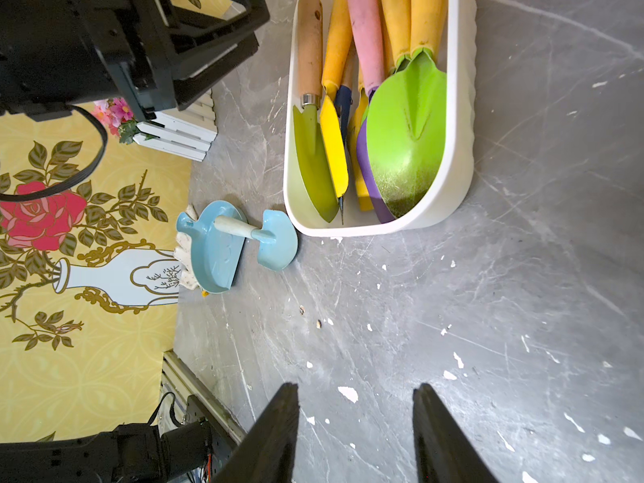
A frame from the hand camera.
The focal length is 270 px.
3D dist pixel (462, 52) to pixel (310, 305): 0.262m
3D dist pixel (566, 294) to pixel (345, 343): 0.190m
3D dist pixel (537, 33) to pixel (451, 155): 0.118m
